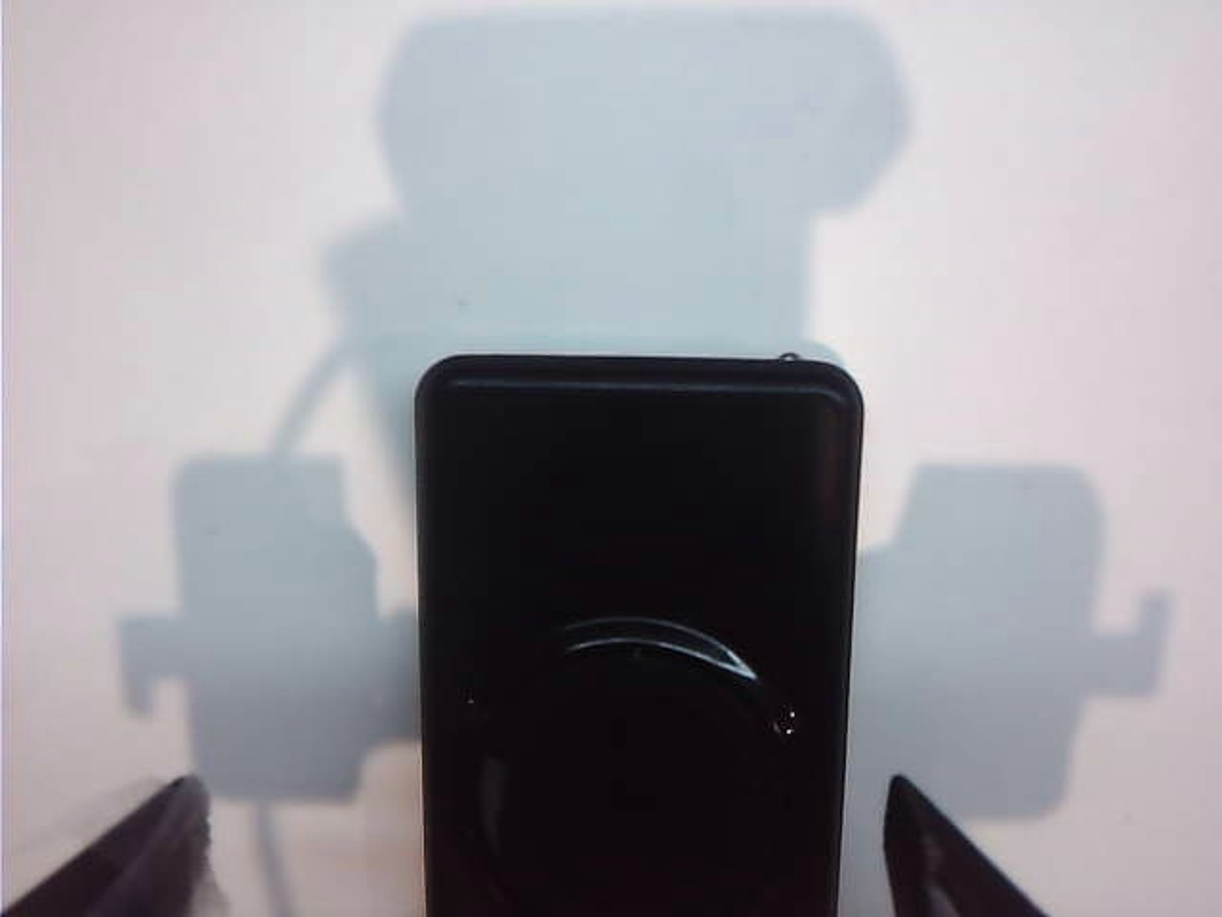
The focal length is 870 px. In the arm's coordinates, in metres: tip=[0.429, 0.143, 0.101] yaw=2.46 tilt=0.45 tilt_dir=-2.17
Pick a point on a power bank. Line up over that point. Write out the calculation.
Power bank: at (638, 631)
Where the gripper would land: (579, 668)
Gap right in the picture ≈ 0.009 m
Gap up in the picture ≈ 0.006 m
Picture right, in the arm's axes = (cos(yaw), sin(yaw)) = (cos(2.46), sin(2.46)) = (-0.777, 0.630)
Picture up, in the arm's axes = (-sin(yaw), cos(yaw)) = (-0.630, -0.777)
Move = gap right × picture right + gap up × picture up = 0.009 × (-0.777, 0.630) + 0.006 × (-0.630, -0.777) = (-0.011, 0.001) m
New position = tip + move = (0.429, 0.143) + (-0.011, 0.001) = (0.418, 0.144) m
Length of the move = √((-0.011)² + 0.001²) = 0.011 m
Lined up before moving (within 0.02 m)? 0.011 < 0.02, so yes
